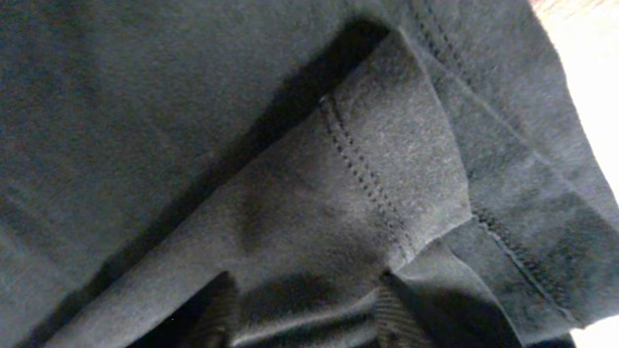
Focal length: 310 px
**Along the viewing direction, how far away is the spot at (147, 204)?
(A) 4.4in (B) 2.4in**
A

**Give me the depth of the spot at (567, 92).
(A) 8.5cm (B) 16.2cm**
A

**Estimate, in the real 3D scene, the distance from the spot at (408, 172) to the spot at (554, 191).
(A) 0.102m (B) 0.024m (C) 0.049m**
C

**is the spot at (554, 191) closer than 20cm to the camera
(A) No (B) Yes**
B

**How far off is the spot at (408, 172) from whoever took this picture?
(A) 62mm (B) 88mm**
B

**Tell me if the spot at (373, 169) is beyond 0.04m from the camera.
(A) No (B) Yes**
B

